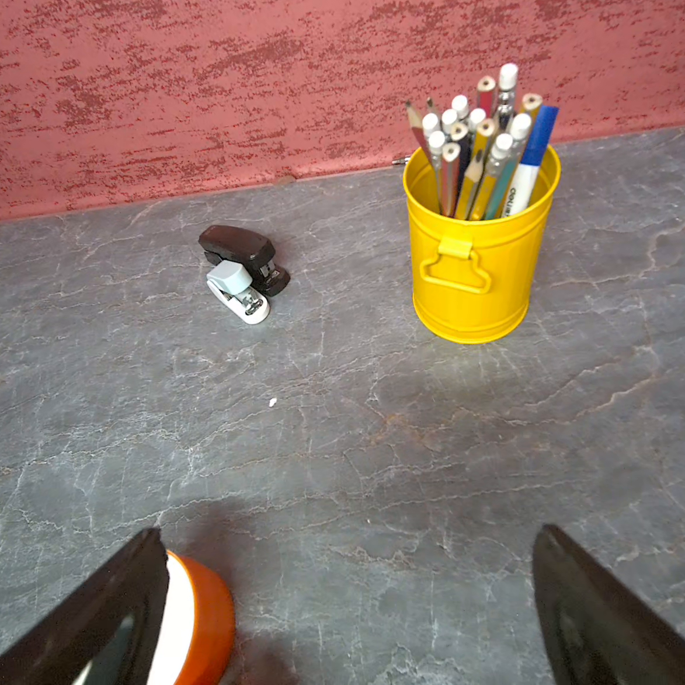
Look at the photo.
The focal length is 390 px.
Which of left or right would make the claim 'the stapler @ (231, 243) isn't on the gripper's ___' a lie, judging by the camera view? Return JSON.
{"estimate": "left"}
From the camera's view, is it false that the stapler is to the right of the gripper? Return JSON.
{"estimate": "yes"}
